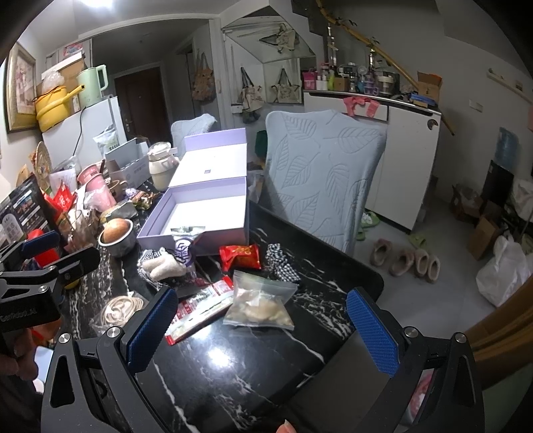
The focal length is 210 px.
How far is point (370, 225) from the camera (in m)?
1.509
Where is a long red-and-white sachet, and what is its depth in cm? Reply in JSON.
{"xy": [200, 308], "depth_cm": 28.1}
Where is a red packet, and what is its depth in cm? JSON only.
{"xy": [240, 255], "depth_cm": 33.8}
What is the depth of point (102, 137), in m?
0.585
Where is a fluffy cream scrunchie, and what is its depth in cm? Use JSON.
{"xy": [163, 265], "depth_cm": 27.2}
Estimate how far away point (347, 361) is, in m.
0.790
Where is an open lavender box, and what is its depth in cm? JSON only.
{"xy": [157, 220], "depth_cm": 44.0}
